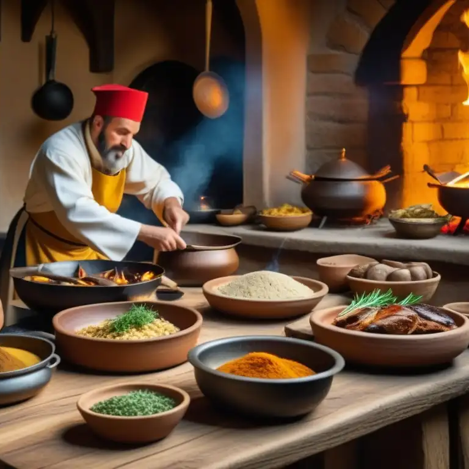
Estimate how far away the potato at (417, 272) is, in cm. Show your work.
Endpoints: (410, 273), (426, 273)
Physical size ≈ 5.2 cm
Apparent size = 426 − 410 = 16 px
Focal length ≈ 770 px
Distance = focal length × physical size ÷ apparent size = 770 × 5.2 ÷ 16 = 250.2 cm
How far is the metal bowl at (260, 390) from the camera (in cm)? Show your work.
Endpoints: (187, 359), (344, 359)
Physical size ≈ 30.9 cm
Apparent size = 344 − 187 = 157 px
Distance = focal length × physical size ÷ apparent size = 770 × 30.9 ÷ 157 = 151.5 cm
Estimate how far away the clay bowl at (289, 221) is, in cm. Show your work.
Endpoints: (261, 222), (312, 219)
Physical size ≈ 29.5 cm
Apparent size = √((312 − 261)² + (222 − 219)²) = 51 px
Distance = focal length × physical size ÷ apparent size = 770 × 29.5 ÷ 51 = 445.4 cm
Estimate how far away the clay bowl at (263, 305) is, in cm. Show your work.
Endpoints: (202, 292), (327, 293)
Physical size ≈ 37.0 cm
Apparent size = √((327 − 202)² + (293 − 292)²) = 125 px
Distance = focal length × physical size ÷ apparent size = 770 × 37.0 ÷ 125 = 227.9 cm
